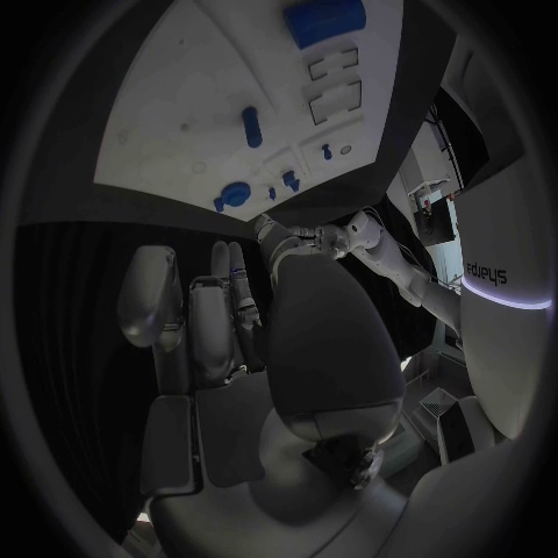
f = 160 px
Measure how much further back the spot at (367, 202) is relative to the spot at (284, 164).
Around 34.7 cm deeper.
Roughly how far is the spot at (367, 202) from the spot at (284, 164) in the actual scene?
Around 54.3 cm.
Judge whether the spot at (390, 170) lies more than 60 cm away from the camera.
No
